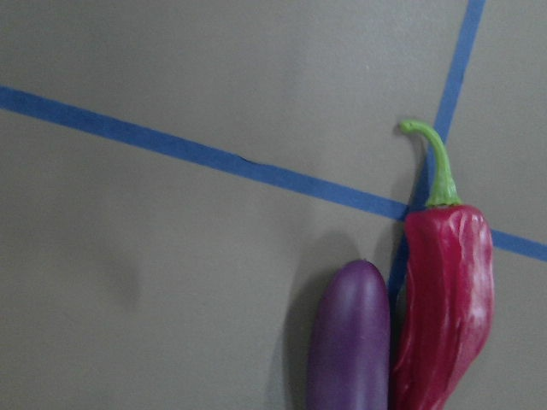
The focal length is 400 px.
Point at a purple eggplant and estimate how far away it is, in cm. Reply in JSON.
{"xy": [348, 359], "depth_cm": 18.6}
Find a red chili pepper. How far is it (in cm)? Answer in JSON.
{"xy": [447, 326], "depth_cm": 19.6}
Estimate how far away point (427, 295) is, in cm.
20.3
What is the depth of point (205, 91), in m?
0.194
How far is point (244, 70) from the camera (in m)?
0.197
